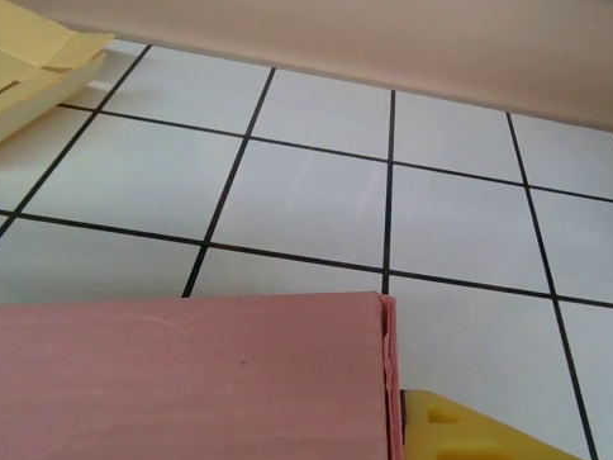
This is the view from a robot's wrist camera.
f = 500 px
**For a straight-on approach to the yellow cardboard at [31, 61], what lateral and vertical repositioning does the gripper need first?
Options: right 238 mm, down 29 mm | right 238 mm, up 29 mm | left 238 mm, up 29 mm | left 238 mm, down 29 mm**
left 238 mm, up 29 mm

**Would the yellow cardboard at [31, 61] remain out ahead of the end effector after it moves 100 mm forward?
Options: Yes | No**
Yes

